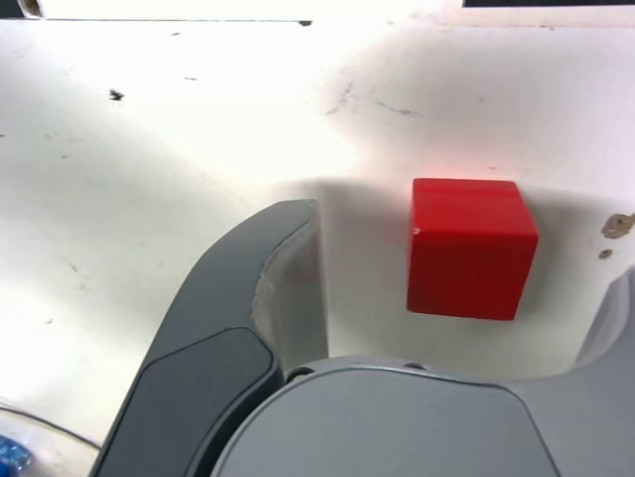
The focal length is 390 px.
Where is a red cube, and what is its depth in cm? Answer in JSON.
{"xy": [472, 229], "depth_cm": 12.7}
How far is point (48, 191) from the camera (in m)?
0.209
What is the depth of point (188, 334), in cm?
7.9
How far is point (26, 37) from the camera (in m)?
0.160
